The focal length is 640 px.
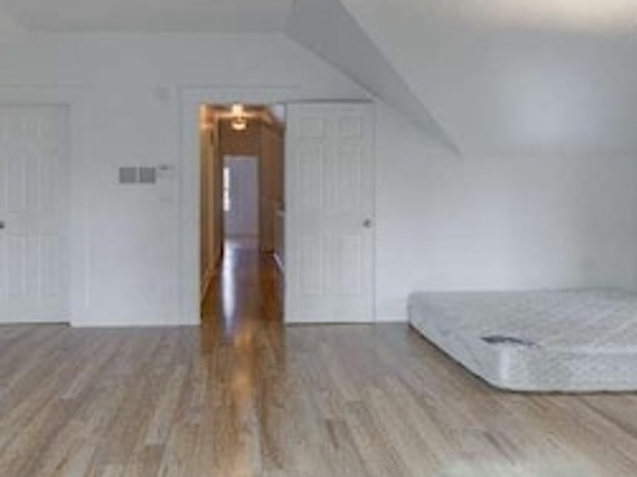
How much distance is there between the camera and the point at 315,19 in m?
4.66

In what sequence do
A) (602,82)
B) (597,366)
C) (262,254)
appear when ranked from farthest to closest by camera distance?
(262,254), (602,82), (597,366)

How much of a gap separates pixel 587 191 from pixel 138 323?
13.8 feet

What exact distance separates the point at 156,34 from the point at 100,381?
9.93 feet

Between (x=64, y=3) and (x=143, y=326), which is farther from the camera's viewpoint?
(x=143, y=326)

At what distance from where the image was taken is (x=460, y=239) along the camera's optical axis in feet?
19.6

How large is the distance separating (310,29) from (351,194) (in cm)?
154

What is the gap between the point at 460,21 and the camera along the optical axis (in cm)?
423

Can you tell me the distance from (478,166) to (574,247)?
1150 mm

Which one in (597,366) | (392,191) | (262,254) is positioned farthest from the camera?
(262,254)

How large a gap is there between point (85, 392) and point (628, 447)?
9.44 feet

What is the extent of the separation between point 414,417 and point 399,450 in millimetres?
457

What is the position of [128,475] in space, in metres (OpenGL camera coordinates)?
(-0.81, -0.98, -2.74)

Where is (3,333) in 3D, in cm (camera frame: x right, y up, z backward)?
(-266, -78, -526)

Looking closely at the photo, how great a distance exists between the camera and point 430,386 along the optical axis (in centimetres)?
408

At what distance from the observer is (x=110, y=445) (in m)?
3.05

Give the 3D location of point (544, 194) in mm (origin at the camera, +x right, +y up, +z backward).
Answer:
(2006, 439, -6044)

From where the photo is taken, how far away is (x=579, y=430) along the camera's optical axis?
11.3ft

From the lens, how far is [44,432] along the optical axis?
10.5 feet

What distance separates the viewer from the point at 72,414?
345cm

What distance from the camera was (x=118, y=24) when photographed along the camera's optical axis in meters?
5.07

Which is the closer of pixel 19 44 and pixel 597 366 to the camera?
pixel 597 366

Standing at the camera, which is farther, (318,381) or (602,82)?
(602,82)
